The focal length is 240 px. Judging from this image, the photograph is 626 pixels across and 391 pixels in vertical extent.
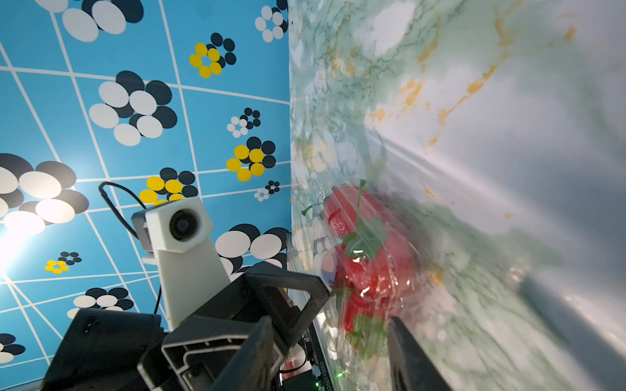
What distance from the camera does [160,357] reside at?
160 mm

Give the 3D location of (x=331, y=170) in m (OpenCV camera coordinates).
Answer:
(0.020, -0.024, 0.244)

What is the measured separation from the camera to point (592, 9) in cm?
5.9

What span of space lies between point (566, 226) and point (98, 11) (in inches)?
19.84

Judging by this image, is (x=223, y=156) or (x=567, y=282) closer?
(x=567, y=282)

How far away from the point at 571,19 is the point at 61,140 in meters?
0.561

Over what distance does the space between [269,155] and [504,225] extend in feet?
1.479

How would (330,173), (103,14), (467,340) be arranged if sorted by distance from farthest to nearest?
(103,14) → (330,173) → (467,340)

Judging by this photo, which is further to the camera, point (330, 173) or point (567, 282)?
point (330, 173)

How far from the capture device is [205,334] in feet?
0.451

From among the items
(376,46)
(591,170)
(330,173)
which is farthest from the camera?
(330,173)

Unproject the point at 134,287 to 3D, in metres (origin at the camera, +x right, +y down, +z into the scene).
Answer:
(-0.400, 0.194, 0.557)

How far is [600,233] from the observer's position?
6.2 centimetres

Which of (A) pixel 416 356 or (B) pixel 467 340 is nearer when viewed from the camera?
(A) pixel 416 356

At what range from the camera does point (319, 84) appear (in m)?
0.252

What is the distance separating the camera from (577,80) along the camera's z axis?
0.063 meters

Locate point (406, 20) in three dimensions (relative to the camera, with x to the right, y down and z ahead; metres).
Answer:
(0.049, -0.085, 0.122)

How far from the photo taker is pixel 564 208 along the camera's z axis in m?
0.069

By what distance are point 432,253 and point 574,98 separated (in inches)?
3.14

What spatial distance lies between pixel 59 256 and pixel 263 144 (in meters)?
0.432

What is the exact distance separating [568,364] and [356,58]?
0.182 m

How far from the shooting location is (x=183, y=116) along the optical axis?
41.7 centimetres

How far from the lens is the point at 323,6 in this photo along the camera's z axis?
0.222 m
